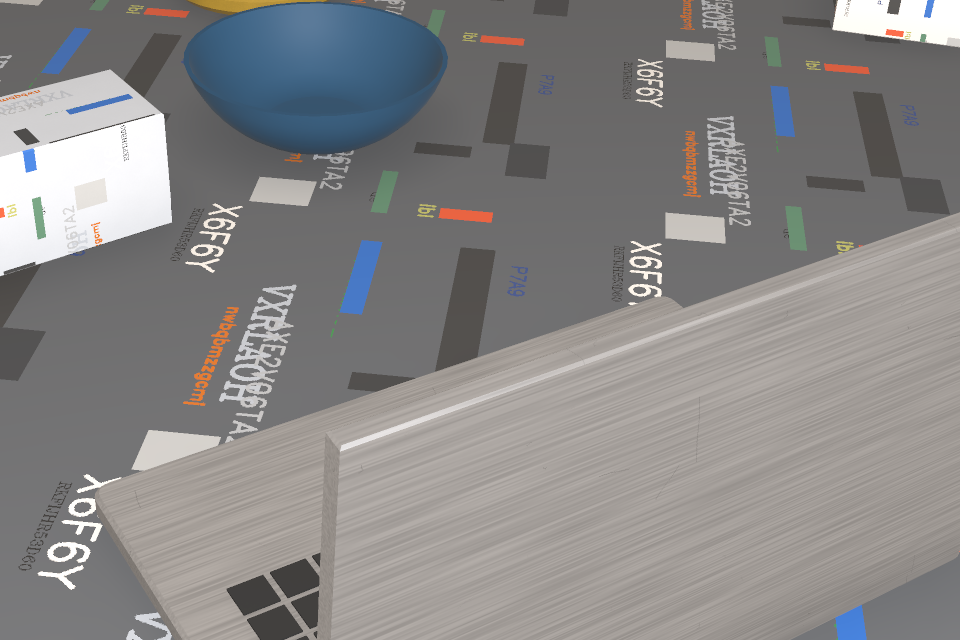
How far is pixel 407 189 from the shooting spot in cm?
90.4

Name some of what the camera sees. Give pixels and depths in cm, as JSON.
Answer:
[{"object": "bowl", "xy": [316, 74], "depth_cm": 99.7}]

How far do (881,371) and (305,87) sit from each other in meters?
0.552

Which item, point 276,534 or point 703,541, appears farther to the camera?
point 276,534

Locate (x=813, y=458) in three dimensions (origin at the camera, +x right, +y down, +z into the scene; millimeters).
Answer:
(116, 48, 540)

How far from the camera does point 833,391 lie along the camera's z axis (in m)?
0.519

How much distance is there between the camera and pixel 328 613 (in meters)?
0.441

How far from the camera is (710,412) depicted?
485 millimetres

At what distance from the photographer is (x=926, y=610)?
0.641m

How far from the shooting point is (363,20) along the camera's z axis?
996mm

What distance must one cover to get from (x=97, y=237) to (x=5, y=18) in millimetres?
311

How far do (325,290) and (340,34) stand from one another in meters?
0.251

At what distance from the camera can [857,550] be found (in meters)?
0.604

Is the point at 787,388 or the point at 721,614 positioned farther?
the point at 721,614

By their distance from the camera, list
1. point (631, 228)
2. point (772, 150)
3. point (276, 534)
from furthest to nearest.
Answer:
point (772, 150)
point (631, 228)
point (276, 534)

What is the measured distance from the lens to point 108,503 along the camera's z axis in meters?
0.655

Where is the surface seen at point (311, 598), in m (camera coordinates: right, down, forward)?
(-0.067, 0.110, 0.613)

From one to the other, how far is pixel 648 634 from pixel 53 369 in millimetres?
342
